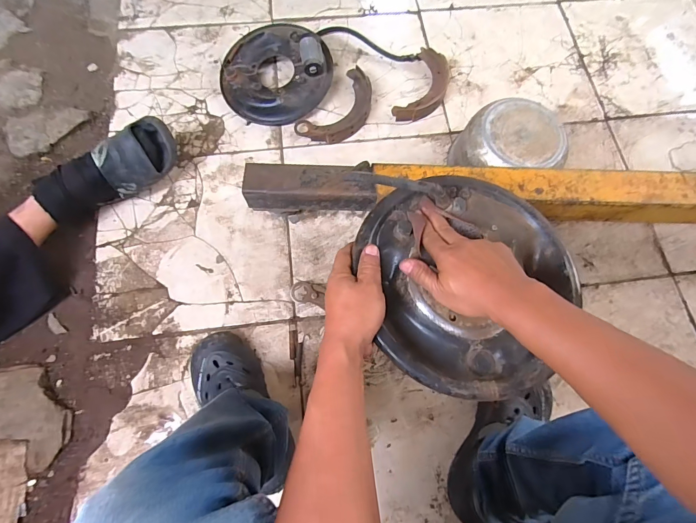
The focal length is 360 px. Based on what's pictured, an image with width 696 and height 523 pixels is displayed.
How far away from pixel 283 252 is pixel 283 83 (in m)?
0.438

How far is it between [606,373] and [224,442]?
0.397 meters

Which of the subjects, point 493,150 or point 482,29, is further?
point 482,29

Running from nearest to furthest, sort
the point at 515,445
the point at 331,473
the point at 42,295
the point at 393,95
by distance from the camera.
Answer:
the point at 331,473 < the point at 515,445 < the point at 42,295 < the point at 393,95

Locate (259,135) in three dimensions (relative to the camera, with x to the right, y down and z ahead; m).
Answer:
(-0.208, -0.295, 0.837)

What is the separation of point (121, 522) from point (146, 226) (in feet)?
2.167

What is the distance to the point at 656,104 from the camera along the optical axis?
0.886 m

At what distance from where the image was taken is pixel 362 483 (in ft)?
0.907

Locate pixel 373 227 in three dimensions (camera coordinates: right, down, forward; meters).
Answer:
(0.031, -0.041, 0.431)

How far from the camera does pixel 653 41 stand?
37.21 inches

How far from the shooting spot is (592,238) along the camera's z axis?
2.549 ft

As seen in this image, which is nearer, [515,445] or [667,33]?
[515,445]

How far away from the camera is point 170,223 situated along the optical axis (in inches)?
30.23

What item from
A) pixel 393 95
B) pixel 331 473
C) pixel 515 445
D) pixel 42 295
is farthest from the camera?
pixel 393 95

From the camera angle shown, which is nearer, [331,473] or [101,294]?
[331,473]

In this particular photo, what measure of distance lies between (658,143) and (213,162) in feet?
3.469

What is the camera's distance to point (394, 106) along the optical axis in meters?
0.849

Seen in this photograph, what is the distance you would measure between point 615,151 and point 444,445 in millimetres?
786

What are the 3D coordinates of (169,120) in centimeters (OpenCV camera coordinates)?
(-42.0, -33.2, 84.2)

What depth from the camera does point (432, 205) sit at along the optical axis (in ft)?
1.455

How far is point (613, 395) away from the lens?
271 millimetres

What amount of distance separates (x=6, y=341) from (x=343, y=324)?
71.9cm

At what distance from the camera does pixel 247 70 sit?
842 millimetres
